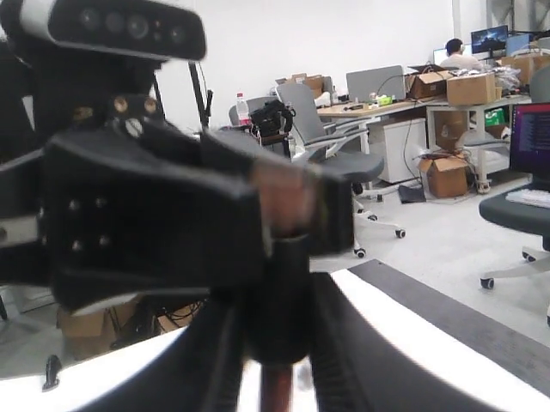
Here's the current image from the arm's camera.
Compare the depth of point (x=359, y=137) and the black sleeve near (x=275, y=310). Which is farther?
point (x=359, y=137)
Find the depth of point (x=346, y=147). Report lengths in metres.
3.29
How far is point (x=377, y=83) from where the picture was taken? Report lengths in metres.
3.66
